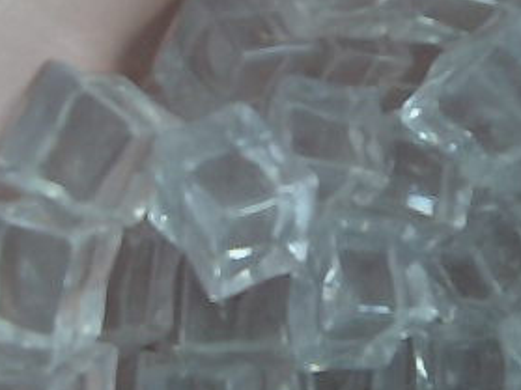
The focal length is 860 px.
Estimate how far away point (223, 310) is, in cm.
16.2
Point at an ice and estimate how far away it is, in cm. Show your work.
Location: (234, 202)
Endpoints: (177, 127), (290, 271)
Size in pixels = sqrt((290 - 177)^2 + (271 - 127)^2) = 183 px
Actual size: about 3.4 cm
Distance = focal length * actual size / size in pixels = 860 * 3.4 / 183 = 16.0 cm
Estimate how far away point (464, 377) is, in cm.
16.9
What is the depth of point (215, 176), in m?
0.153
